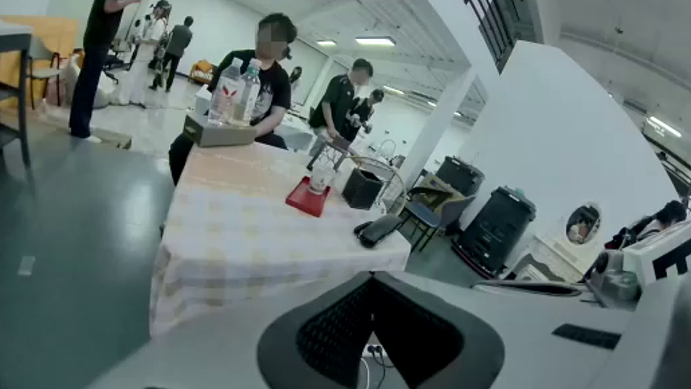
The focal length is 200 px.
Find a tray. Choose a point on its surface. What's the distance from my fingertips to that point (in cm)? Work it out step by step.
Where the fingertips would meet: pixel (383, 267), depth ≈ 11.0 cm
Tray: pixel (306, 200), depth ≈ 56.3 cm
Ahead = object depth - fingertip depth = 56.3 - 11.0 = 45.3 cm
Right of the fingertips ≈ -18.8 cm
Down from the fingertips ≈ 2.2 cm
Straight-line distance = √(ahead² + right² + down²) = √(45.3² + (-18.8)² + 2.2²) = 49.1 cm
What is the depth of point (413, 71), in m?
4.445
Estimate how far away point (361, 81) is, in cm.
206.6
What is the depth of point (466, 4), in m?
2.012
